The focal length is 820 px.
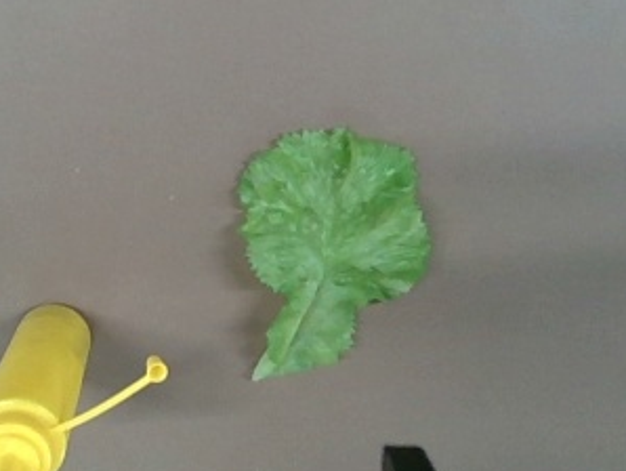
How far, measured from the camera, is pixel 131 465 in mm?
545

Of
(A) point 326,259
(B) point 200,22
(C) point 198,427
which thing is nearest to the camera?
(B) point 200,22

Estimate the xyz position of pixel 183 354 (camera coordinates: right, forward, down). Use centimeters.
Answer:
(-8.5, 52.9, 7.7)

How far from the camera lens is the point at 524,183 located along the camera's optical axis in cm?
52.8

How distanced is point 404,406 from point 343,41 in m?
0.243

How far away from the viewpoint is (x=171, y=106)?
48.5 cm

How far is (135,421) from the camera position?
53.7 centimetres

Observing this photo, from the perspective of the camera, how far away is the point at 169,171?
19.49 inches

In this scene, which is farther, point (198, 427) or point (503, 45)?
point (198, 427)

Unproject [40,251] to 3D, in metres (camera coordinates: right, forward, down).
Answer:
(-0.171, 0.497, 0.010)

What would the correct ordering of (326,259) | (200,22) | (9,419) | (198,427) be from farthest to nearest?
(198,427), (326,259), (200,22), (9,419)

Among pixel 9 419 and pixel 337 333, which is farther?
pixel 337 333

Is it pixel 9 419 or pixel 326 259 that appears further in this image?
pixel 326 259

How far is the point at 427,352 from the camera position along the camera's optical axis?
1.806ft

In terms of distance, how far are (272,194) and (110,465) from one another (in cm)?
21.4

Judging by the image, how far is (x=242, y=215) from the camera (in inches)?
20.05

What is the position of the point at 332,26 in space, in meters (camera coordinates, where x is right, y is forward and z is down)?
(0.011, 0.485, -0.125)

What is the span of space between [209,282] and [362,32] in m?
0.182

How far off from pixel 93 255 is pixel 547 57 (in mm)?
305

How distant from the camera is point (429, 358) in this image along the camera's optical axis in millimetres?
552

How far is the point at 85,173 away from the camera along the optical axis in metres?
0.488

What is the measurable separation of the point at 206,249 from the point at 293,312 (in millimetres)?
66

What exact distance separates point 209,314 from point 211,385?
0.162 ft
